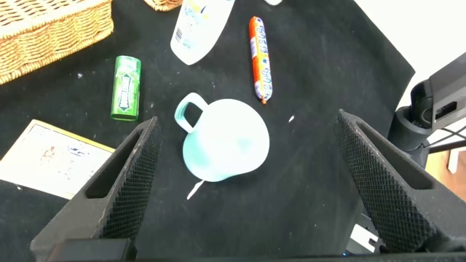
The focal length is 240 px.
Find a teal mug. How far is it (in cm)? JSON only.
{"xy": [226, 145], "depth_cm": 23.0}
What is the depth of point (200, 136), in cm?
22.2
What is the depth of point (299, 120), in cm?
40.9
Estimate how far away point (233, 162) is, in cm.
22.7
